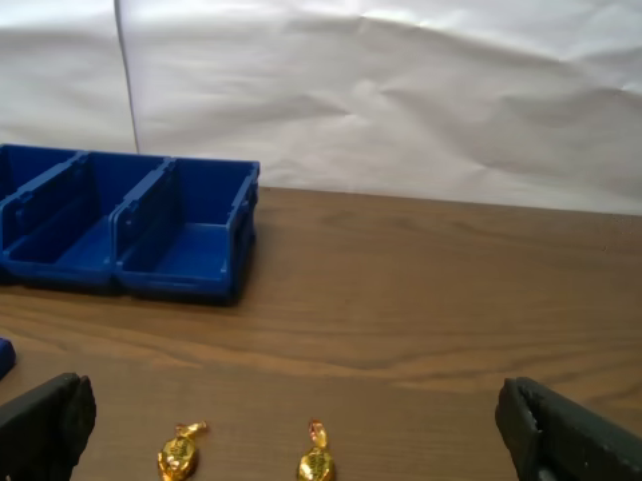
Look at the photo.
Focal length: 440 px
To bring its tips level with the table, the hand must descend 16.8cm.
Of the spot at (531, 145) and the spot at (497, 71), the spot at (497, 71) is higher.
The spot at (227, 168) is 7.1cm above the table.
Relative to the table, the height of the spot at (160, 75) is 14.3cm.
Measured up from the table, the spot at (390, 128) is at 9.6cm.
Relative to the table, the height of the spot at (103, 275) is 3.0cm.
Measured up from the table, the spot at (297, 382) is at 0.0cm.
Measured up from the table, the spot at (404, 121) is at 10.5cm.
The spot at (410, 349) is 0.0cm above the table.
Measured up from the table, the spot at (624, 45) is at 20.7cm.
